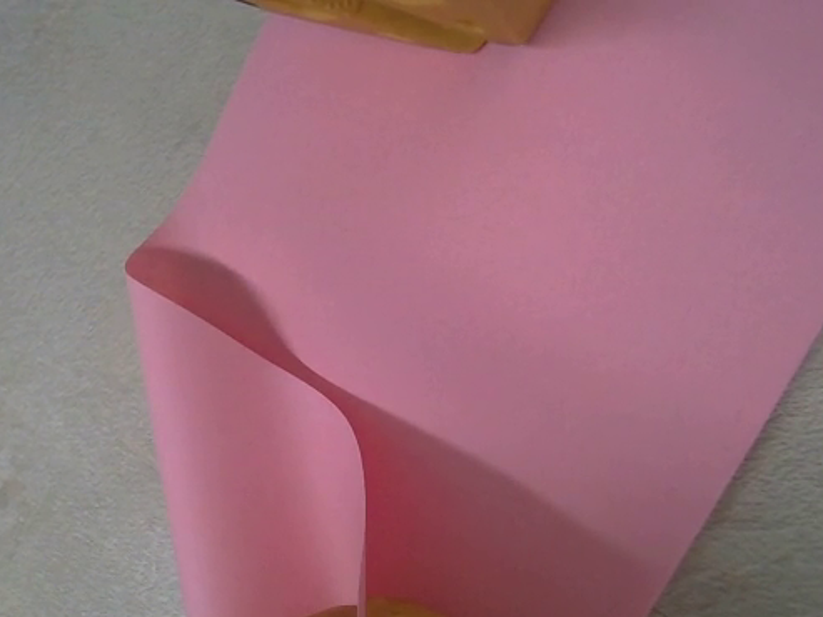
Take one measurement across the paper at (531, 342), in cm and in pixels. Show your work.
Physical size ≈ 10.1 cm
Endpoints: (139, 342), (812, 342)
Size in the image = 812 - 139 = 673 px
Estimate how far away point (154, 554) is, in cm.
11.4
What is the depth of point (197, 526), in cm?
10.8
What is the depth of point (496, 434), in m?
0.089
